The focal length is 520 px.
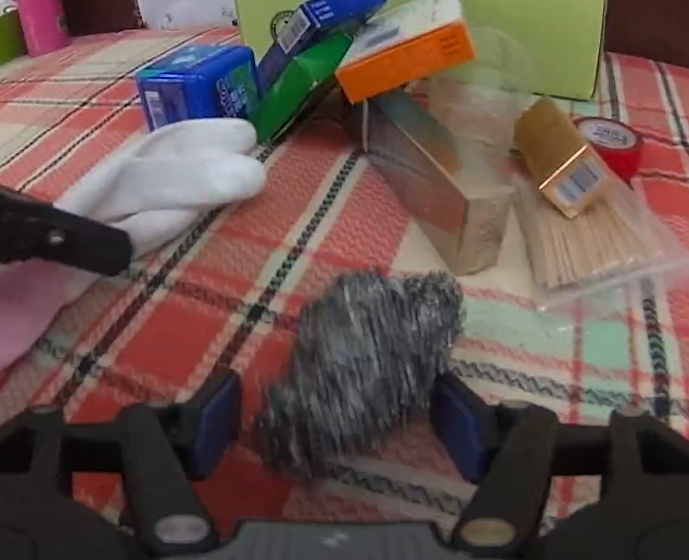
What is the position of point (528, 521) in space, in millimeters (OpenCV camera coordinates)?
(24, 32, 61)

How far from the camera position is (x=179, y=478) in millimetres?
70

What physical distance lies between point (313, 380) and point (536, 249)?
0.429 feet

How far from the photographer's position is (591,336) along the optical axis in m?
0.180

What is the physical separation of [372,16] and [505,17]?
9.1 cm

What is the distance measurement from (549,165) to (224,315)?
6.13 inches

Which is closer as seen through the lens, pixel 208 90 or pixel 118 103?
pixel 208 90

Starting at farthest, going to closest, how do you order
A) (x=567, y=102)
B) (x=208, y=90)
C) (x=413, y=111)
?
(x=567, y=102) → (x=208, y=90) → (x=413, y=111)

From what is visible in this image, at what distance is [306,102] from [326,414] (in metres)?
0.198

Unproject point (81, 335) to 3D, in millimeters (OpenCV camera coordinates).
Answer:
(-105, 23, 190)

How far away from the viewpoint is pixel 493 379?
17.0 cm

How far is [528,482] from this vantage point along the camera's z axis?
7.0cm

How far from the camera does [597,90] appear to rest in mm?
339

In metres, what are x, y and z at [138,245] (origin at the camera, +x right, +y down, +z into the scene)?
(-0.088, -0.014, 0.212)

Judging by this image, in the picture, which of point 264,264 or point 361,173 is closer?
point 264,264

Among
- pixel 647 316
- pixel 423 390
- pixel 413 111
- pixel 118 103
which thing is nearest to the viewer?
pixel 423 390

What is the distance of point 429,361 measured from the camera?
12.7 centimetres

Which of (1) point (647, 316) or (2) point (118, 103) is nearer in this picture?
(1) point (647, 316)

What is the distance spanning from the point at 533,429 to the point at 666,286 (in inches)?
5.94

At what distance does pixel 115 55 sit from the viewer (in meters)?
0.469

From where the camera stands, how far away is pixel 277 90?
10.58 inches

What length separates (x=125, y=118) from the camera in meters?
0.347

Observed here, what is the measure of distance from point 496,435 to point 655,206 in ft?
0.689
